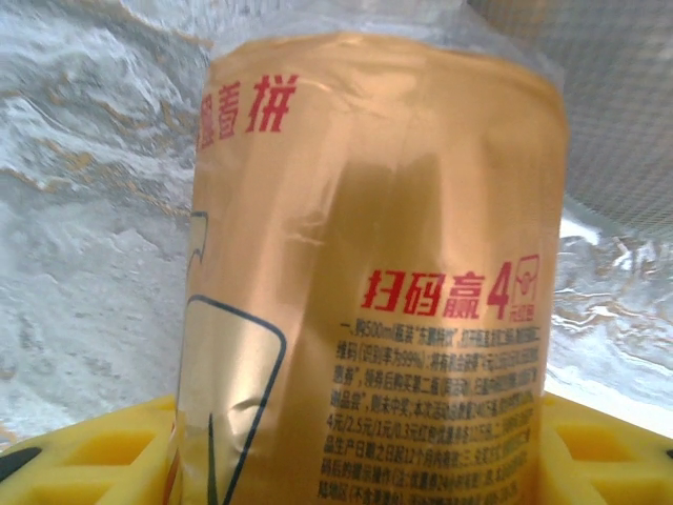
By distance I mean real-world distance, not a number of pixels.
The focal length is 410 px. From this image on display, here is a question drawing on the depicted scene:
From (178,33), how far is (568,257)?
159mm

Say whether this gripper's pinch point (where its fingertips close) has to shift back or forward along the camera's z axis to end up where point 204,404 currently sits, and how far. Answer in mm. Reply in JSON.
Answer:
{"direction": "back", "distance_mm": 33}

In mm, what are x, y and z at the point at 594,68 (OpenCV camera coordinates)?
(58, -42, 94)

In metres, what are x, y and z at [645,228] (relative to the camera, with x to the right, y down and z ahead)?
(0.112, -0.009, 0.150)

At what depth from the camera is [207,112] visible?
65 millimetres

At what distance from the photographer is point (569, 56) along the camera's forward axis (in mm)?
97

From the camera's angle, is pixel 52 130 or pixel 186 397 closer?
pixel 186 397

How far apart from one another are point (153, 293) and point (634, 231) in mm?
180

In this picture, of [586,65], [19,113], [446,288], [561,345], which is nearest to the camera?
[446,288]

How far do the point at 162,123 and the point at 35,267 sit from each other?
5.6cm

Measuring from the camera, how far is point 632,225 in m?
0.15

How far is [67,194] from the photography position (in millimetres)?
120

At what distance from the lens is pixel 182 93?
0.422 feet

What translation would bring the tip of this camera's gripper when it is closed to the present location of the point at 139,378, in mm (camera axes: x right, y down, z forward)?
(-61, 2, 29)

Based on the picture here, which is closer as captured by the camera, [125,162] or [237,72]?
[237,72]

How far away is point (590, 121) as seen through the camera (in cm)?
10.7

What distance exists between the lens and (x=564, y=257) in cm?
15.8

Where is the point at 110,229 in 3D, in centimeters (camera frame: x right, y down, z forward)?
(-6.9, -0.7, 12.2)

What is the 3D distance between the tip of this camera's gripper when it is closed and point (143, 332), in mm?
69

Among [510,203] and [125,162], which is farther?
[125,162]

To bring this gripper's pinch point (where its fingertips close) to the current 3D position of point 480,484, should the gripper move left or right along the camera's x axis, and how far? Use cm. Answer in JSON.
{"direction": "right", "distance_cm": 1.8}

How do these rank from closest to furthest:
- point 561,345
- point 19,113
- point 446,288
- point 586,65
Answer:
point 446,288
point 586,65
point 19,113
point 561,345

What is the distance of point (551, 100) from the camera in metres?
0.06

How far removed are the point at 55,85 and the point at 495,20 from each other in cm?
12.7

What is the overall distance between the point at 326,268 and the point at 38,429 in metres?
0.11

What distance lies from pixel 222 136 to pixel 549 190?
50mm

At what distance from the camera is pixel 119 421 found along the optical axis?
0.07 meters
